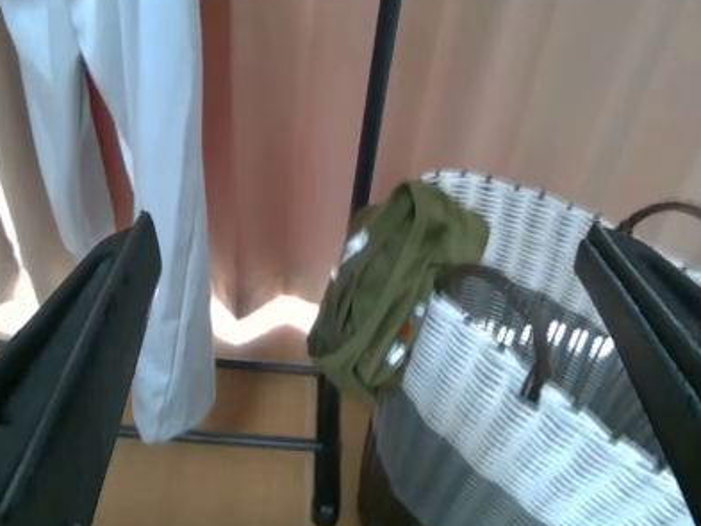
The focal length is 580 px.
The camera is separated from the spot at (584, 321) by 772 mm.
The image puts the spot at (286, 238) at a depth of 1034 mm.
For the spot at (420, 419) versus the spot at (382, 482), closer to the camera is the spot at (420, 419).
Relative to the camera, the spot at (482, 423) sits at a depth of 526 mm.
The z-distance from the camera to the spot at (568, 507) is 500 mm.
